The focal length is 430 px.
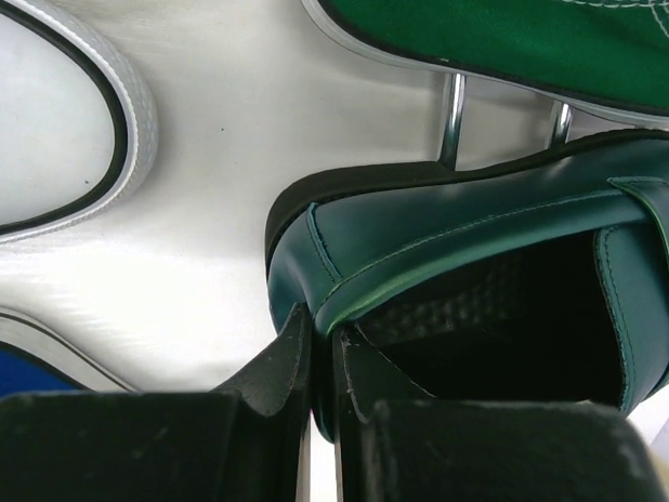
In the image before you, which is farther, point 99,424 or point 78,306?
point 78,306

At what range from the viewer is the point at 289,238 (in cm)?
14.8

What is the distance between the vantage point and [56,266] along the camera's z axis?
7.02 inches

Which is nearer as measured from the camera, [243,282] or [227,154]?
[227,154]

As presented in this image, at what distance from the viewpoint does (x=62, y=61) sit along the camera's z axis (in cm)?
12.2

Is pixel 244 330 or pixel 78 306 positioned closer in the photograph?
pixel 78 306

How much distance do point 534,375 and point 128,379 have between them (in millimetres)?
193

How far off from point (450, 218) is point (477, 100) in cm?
10.1

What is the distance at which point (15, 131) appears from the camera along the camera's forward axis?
0.125 m

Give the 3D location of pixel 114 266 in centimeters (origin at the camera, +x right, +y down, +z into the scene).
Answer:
(-9.7, 0.7, 18.6)

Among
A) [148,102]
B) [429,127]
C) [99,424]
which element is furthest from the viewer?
[429,127]

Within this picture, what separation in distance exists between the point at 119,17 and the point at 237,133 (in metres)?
0.056

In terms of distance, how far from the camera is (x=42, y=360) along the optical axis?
0.172 m

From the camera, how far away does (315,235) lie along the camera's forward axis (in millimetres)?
139

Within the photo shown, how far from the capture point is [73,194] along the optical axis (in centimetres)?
13.9

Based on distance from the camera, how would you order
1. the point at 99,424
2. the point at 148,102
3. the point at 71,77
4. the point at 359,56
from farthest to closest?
the point at 359,56, the point at 148,102, the point at 71,77, the point at 99,424

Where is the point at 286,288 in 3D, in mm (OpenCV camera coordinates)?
(-16, 13, 145)

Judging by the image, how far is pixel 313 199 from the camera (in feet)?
0.567

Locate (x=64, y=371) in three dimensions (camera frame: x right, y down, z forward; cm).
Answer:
(-11.5, 5.1, 17.8)

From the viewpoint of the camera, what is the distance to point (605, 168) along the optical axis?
157 mm

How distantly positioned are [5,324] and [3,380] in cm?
2.4

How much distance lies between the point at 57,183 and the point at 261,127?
79mm

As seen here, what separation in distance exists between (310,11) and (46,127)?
10.3 cm
